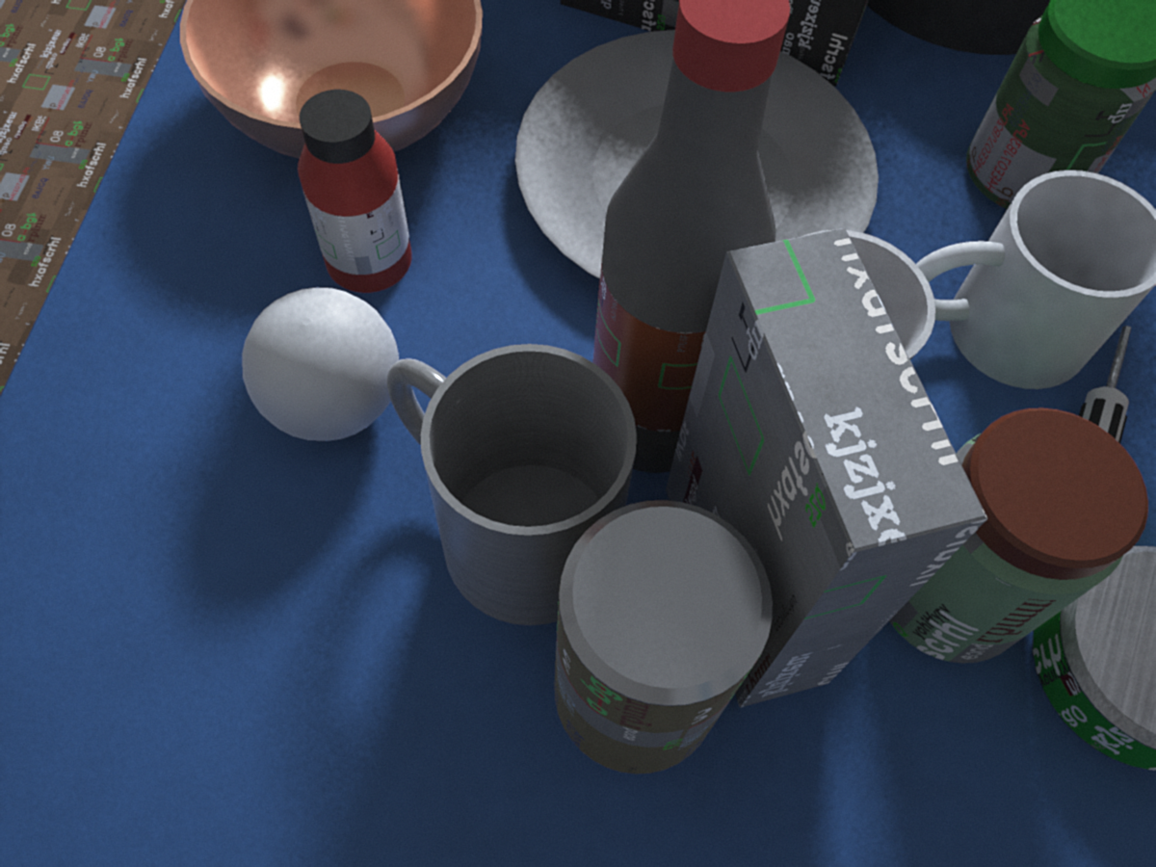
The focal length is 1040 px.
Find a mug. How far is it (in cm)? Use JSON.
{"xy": [1039, 308], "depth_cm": 45.1}
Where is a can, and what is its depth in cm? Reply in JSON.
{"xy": [655, 632], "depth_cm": 31.1}
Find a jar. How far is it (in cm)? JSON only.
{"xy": [1030, 534], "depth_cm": 34.1}
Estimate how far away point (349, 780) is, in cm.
40.5
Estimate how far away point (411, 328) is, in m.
0.504
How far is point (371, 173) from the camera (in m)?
0.451
